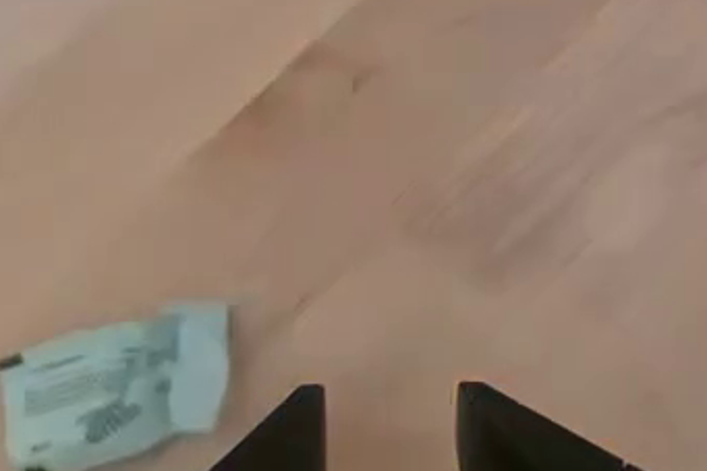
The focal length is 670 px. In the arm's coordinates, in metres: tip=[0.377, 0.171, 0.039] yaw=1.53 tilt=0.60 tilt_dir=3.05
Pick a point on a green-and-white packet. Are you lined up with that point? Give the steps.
Green-and-white packet: pixel (115, 386)
Where the gripper would land, going straight down: (363, 420)
Gap right in the picture ≈ -0.056 m
Gap up in the picture ≈ 0.008 m
Picture right, in the arm's axes = (cos(yaw), sin(yaw)) = (cos(1.53), sin(1.53)) = (0.041, 0.999)
Picture up, in the arm's axes = (-sin(yaw), cos(yaw)) = (-0.999, 0.041)
Move = gap right · picture right + gap up · picture up = -0.056 · (0.041, 0.999) + 0.008 · (-0.999, 0.041) = (-0.010, -0.056) m
Target = tip + move = (0.377, 0.171) + (-0.010, -0.056) = (0.367, 0.115) m
Length of the move = √((-0.010)² + (-0.056)²) = 0.057 m
Lined up (within 0.02 m)? 0.057 ≥ 0.02, so no
